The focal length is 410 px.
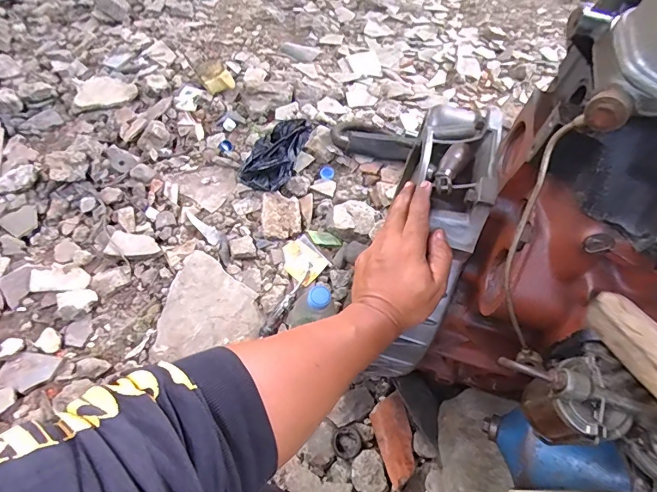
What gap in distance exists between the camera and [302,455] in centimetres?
68.8

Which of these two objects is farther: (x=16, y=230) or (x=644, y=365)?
(x=16, y=230)

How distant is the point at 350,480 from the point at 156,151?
2.756 ft

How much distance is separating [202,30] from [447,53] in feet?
2.444

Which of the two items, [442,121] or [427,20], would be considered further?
[427,20]

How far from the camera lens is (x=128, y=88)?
1101 mm

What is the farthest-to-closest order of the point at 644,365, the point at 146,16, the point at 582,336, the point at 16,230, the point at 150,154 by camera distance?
the point at 146,16 > the point at 150,154 > the point at 16,230 > the point at 582,336 > the point at 644,365

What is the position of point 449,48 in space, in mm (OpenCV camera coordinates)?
(360, -591, 1238)

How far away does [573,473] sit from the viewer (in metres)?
0.399

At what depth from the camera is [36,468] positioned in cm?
16.4

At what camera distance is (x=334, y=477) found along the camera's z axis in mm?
675

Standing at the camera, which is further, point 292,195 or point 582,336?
point 292,195

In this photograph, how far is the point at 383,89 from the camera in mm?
1157

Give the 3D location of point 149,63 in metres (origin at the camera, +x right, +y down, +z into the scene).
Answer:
(-0.515, -0.526, 1.194)

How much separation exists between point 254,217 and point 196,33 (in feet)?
2.283

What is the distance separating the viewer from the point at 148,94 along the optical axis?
1120mm

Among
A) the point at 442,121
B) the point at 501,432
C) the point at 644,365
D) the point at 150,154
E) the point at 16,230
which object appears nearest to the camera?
the point at 644,365

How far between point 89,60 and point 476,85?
3.604 ft

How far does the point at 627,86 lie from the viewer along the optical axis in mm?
244

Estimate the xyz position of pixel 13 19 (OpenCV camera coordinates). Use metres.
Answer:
(-0.863, -0.621, 1.138)

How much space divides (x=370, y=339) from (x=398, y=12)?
1.301 m

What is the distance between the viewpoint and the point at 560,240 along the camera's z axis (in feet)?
1.106

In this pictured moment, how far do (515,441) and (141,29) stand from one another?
4.635ft
